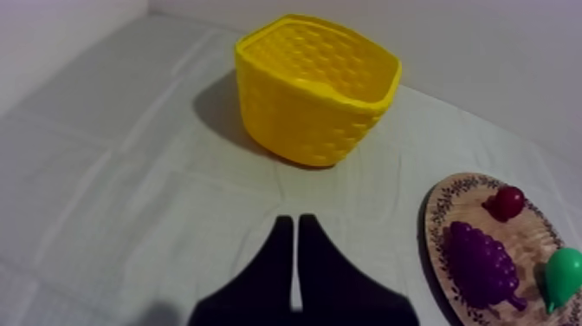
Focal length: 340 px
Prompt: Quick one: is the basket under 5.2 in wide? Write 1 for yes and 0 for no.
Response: 0

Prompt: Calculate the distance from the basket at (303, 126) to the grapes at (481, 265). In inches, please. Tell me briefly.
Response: The distance is about 9.8 in.

